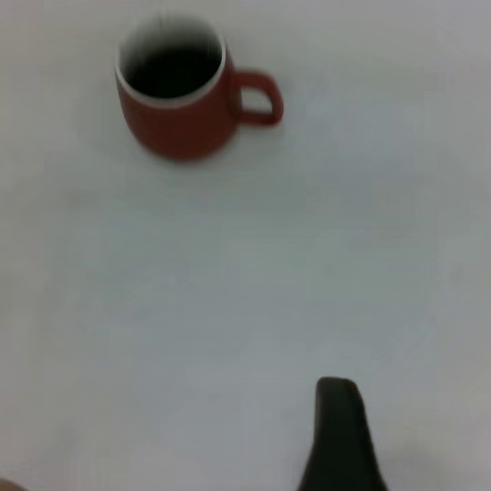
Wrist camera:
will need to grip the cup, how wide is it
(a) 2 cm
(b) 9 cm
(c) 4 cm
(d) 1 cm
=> b
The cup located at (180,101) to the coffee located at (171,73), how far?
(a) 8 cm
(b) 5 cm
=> a
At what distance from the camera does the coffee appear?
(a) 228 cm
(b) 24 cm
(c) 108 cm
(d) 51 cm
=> d
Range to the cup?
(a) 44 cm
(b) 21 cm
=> a
